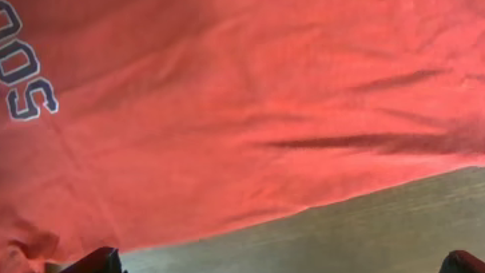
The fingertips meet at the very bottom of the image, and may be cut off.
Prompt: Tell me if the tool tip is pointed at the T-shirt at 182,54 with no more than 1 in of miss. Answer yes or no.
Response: No

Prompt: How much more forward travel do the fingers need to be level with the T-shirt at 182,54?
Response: Approx. 8.6 in

